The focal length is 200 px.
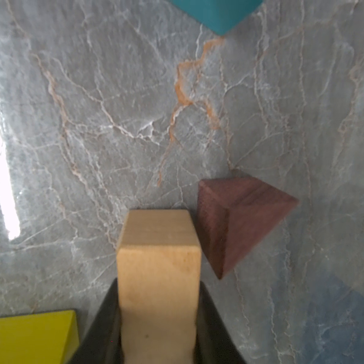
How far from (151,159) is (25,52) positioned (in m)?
0.061

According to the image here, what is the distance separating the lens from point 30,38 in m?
0.066

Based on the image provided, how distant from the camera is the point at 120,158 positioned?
0.286 ft

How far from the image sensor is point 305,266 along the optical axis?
0.455ft

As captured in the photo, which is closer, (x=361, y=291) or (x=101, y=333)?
(x=101, y=333)

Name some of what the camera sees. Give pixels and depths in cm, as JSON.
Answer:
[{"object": "maroon triangle", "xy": [235, 220], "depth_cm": 7.8}, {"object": "tan bar", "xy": [158, 249], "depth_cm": 6.9}]

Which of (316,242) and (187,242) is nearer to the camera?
(187,242)

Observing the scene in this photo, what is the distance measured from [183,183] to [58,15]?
7.9cm

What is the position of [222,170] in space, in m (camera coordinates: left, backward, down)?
(-0.019, -0.104, -0.005)

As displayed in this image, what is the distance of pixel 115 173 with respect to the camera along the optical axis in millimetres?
88

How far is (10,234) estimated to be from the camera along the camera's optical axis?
0.267 ft

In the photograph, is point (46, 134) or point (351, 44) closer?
point (46, 134)

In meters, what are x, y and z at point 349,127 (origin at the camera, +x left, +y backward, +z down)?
(-0.086, -0.118, -0.026)

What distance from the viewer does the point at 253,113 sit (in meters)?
0.100

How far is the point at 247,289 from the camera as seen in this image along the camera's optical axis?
131 millimetres

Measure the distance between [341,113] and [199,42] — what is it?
8.1 centimetres

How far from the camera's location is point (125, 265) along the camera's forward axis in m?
0.069

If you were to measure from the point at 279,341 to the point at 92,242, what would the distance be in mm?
144
